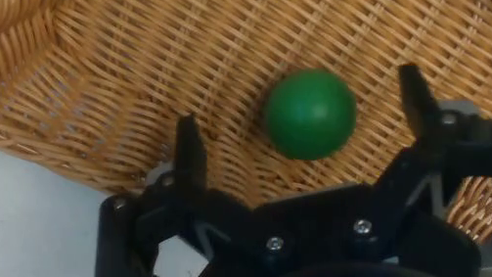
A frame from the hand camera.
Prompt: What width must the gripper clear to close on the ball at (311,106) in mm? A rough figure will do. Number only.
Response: 44

